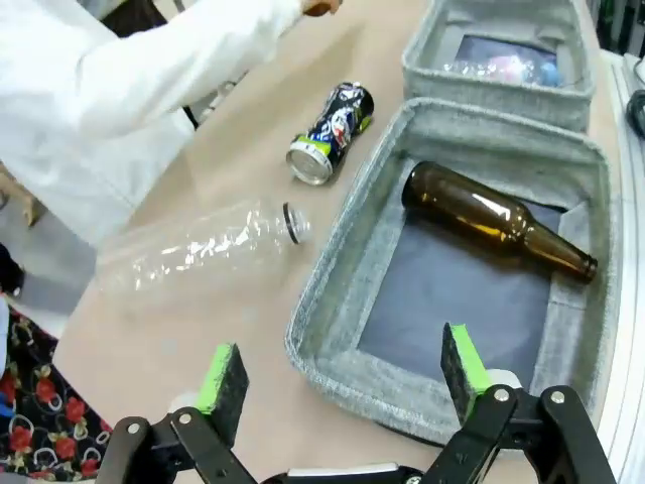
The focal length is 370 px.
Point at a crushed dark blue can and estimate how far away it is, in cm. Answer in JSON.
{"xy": [332, 132], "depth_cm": 39.9}
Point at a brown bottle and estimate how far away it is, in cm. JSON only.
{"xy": [494, 216], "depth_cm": 30.1}
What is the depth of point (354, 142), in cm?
44.3
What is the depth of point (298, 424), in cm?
29.4
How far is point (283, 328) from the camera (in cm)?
34.3
